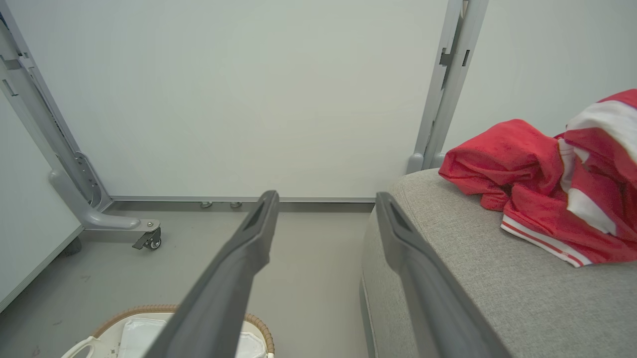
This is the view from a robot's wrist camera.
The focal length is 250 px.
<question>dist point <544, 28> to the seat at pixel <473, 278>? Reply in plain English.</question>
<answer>Around 62.1 centimeters, point to point.</answer>
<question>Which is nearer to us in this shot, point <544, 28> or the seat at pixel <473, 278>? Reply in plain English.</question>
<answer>Pretty sure it's the seat at pixel <473, 278>.</answer>
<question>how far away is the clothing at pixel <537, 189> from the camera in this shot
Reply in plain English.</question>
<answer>Roughly 25.4 centimeters.</answer>
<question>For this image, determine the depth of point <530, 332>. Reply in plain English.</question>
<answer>That's 19.1 centimeters.</answer>
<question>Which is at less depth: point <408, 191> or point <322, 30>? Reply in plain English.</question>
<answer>Point <408, 191> is closer.</answer>
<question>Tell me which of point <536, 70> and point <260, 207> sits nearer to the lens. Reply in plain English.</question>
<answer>Point <260, 207>, I think.</answer>
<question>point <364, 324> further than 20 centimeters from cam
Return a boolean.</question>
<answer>True</answer>
